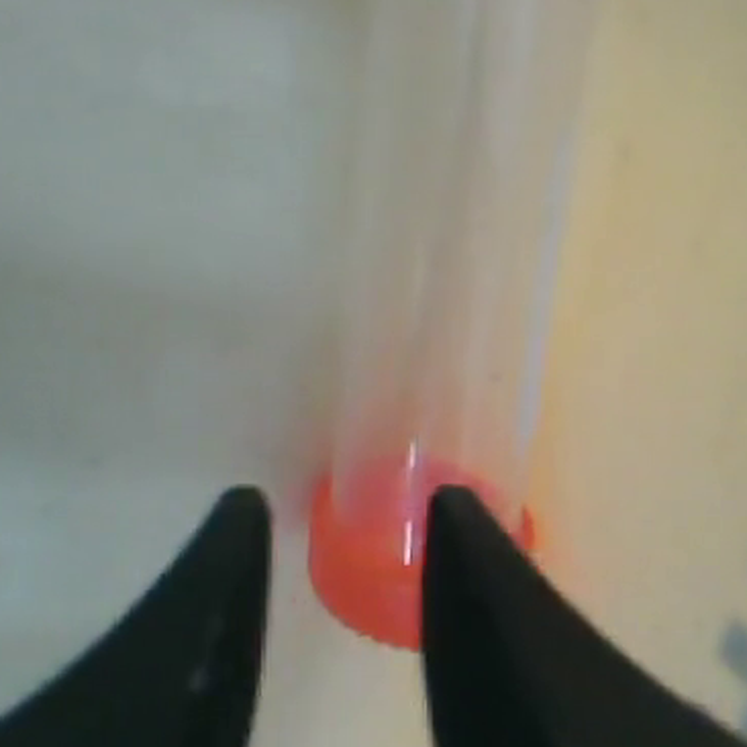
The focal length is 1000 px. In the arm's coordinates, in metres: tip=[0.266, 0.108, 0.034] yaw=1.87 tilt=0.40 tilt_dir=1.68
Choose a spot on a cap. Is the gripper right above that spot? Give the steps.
Cap: at (366, 578)
Spot straight below the gripper: (258, 411)
Offset right in the image ≈ 0.011 m
Offset up in the image ≈ -0.020 m
Image right, in the arm's axes = (cos(yaw), sin(yaw)) = (cos(1.87), sin(1.87)) = (-0.295, 0.956)
Image up, in the arm's axes = (-sin(yaw), cos(yaw)) = (-0.956, -0.295)
Move = offset right × image right + offset up × image up = 0.011 × (-0.295, 0.956) + (-0.020) × (-0.956, -0.295) = (0.016, 0.016) m
Goal = tip + move = (0.266, 0.108) + (0.016, 0.016) = (0.282, 0.124) m
Distance to move = √(0.016² + 0.016²) = 0.023 m
Lined up (within 0.02 m)? 0.023 ≥ 0.02, so no
